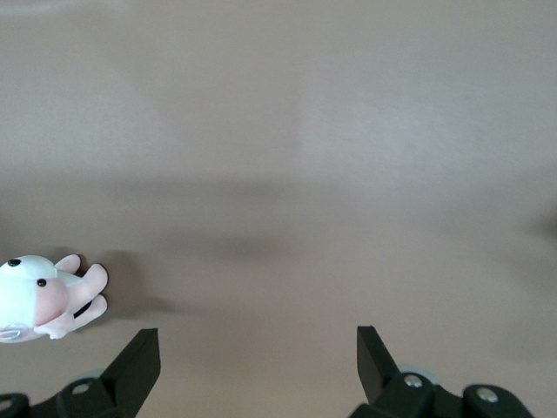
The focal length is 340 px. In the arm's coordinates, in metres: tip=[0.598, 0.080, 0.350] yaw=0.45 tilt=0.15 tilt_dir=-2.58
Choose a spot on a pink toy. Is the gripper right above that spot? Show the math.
Pink toy: pixel (43, 293)
Spot straight below the gripper: (306, 218)
Offset right in the image ≈ -0.337 m
Offset up in the image ≈ -0.082 m
Image right, in the arm's axes = (cos(yaw), sin(yaw)) = (cos(0.45), sin(0.45)) = (0.900, 0.435)
Image up, in the arm's axes = (-sin(yaw), cos(yaw)) = (-0.435, 0.900)
Move = offset right × image right + offset up × image up = -0.337 × (0.900, 0.435) + (-0.082) × (-0.435, 0.900) = (-0.268, -0.220) m
New position = tip + move = (0.598, 0.080) + (-0.268, -0.220) = (0.330, -0.140) m
Distance to move = √((-0.268)² + (-0.220)²) = 0.347 m
Lined up (within 0.02 m)? 0.347 ≥ 0.02, so no
